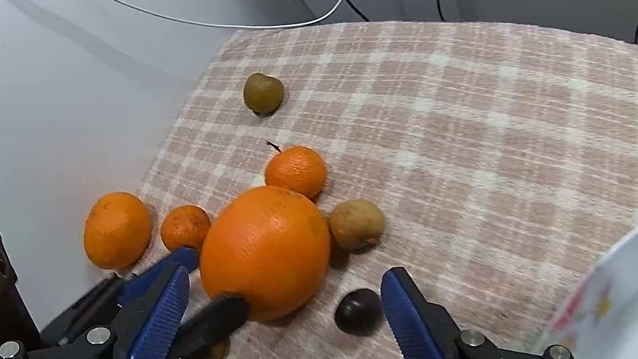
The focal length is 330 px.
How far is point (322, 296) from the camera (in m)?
0.176
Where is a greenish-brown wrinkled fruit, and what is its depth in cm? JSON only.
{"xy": [263, 91], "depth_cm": 25.0}
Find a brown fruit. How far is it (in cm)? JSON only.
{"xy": [355, 222], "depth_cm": 16.1}
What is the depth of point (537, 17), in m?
0.258
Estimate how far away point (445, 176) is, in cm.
16.4
